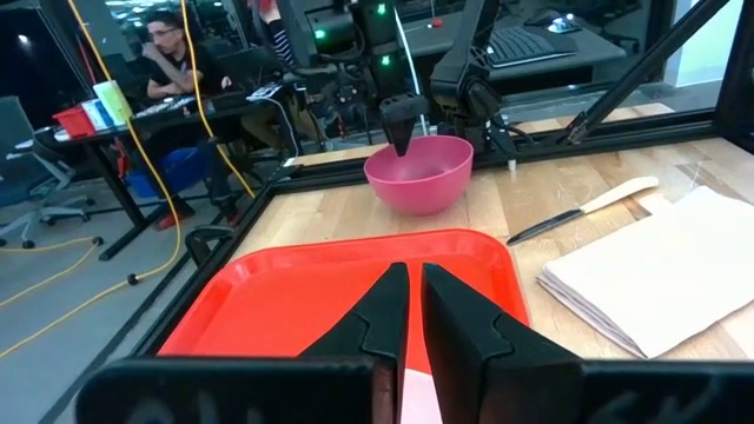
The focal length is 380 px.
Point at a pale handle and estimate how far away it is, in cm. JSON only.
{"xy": [642, 183], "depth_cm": 48.7}
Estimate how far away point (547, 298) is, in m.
0.369
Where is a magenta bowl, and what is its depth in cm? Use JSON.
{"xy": [425, 181], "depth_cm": 47.4}
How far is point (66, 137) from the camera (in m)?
2.053
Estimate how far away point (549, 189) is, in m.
0.533
